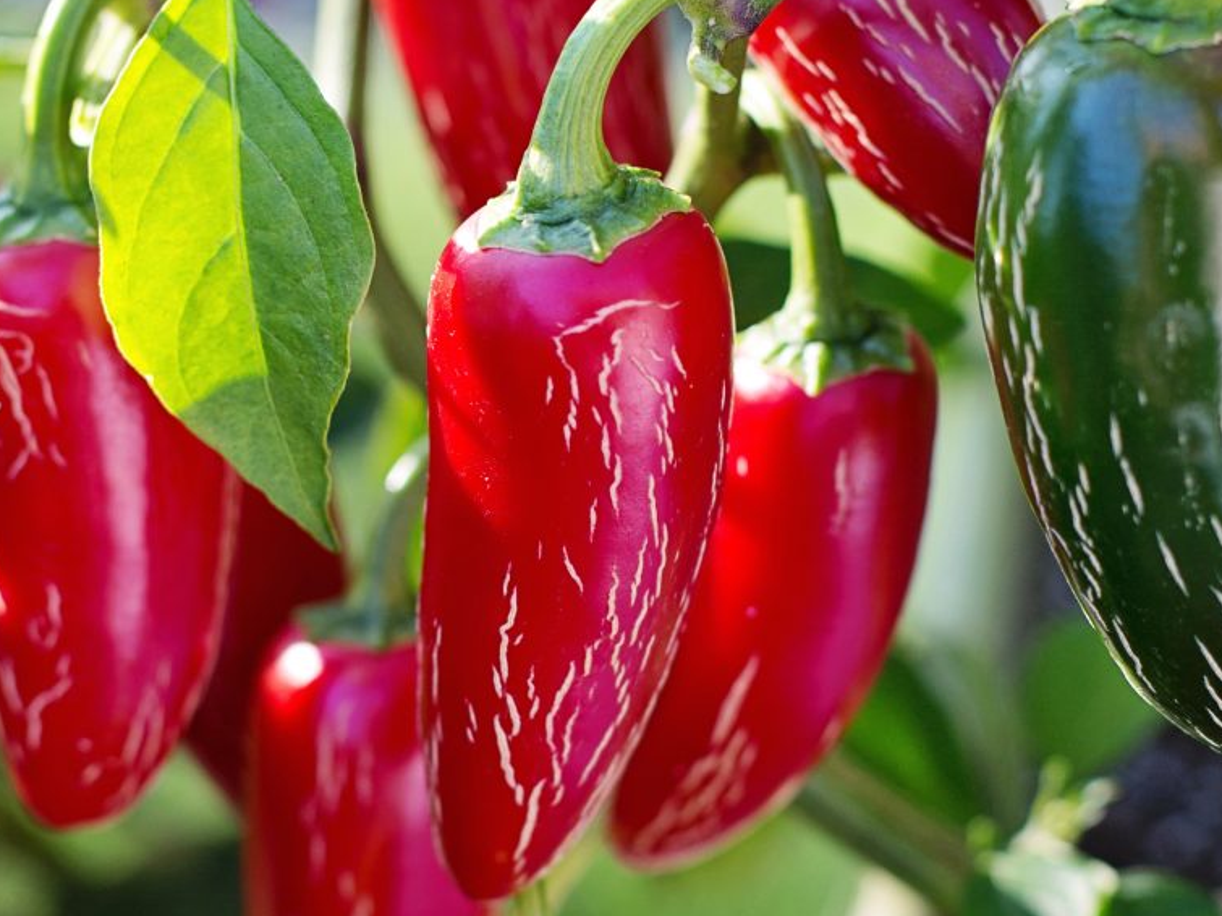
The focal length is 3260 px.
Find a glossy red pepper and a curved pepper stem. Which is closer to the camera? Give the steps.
Glossy red pepper: at (560, 523), depth ≈ 29.0 cm
Curved pepper stem: at (55, 94), depth ≈ 33.0 cm
Depths: 29.0 < 33.0
Answer: glossy red pepper
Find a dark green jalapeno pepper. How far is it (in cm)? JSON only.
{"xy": [1174, 348], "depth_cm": 26.9}
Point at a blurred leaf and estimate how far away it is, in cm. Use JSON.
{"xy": [235, 237], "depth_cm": 29.4}
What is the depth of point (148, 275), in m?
0.292
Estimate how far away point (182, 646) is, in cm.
33.6
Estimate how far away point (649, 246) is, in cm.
28.3
